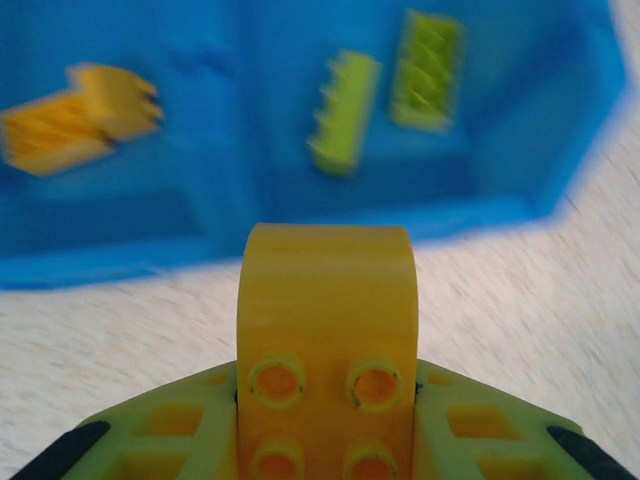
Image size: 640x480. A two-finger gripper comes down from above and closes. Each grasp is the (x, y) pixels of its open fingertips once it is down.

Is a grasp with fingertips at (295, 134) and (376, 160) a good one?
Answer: Yes

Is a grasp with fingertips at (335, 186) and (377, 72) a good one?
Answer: Yes

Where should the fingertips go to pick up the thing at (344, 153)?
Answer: [[305, 115], [378, 131]]

